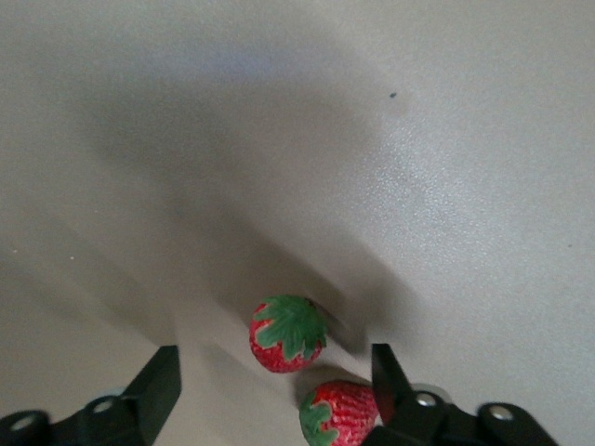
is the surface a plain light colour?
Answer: yes, plain light grey
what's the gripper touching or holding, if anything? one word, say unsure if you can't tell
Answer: unsure
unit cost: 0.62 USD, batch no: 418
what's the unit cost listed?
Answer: 0.62 USD
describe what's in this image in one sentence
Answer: Two red strawberries with green leafy tops sit on a plain light grey surface, with black gripper fingers at the bottom corners.
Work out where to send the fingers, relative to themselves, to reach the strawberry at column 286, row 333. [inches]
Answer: right 0.2, up 0.8, back 0.9
